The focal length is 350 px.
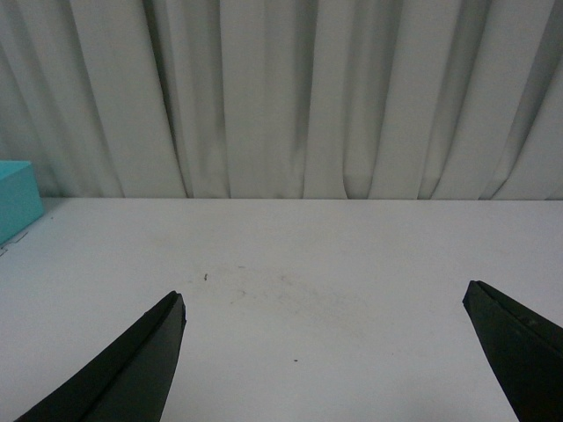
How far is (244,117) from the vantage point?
1.768 ft

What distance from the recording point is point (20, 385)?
1.184 feet

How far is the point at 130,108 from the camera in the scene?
0.537 m

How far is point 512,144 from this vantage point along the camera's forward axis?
58.3 cm

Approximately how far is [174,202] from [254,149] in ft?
0.739

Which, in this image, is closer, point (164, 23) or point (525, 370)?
point (525, 370)

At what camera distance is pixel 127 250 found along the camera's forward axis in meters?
0.561

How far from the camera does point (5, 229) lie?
0.574 metres

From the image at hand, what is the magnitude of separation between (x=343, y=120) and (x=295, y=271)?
0.806ft

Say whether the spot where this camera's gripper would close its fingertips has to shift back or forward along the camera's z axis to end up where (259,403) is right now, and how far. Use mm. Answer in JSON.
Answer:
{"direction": "forward", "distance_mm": 240}

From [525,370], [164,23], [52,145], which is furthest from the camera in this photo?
[52,145]

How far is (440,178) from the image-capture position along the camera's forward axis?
0.609 meters

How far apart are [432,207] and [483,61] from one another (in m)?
0.271

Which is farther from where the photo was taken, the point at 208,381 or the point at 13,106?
the point at 13,106

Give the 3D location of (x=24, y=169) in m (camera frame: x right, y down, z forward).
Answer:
(-0.438, -0.078, 0.590)

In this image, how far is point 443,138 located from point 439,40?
167 millimetres

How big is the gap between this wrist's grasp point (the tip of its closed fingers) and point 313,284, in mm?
398

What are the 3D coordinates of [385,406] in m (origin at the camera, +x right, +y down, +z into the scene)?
(0.101, 0.185, 0.336)

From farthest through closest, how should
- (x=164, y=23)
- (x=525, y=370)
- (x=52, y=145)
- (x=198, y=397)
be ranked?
(x=52, y=145) > (x=164, y=23) > (x=198, y=397) > (x=525, y=370)

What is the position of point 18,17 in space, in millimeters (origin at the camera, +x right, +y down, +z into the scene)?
(-360, -271, 476)

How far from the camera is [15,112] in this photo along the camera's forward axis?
1.826ft

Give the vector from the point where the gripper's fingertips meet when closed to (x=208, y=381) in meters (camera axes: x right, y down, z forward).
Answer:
(-0.083, 0.151, 0.261)

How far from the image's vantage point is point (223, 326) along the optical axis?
42.6 cm

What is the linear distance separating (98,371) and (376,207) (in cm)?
64.2

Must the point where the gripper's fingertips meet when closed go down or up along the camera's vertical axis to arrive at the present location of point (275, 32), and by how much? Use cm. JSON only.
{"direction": "up", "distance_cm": 27.5}

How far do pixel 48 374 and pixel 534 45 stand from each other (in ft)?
2.359

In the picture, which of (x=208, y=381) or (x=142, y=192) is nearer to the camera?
(x=208, y=381)
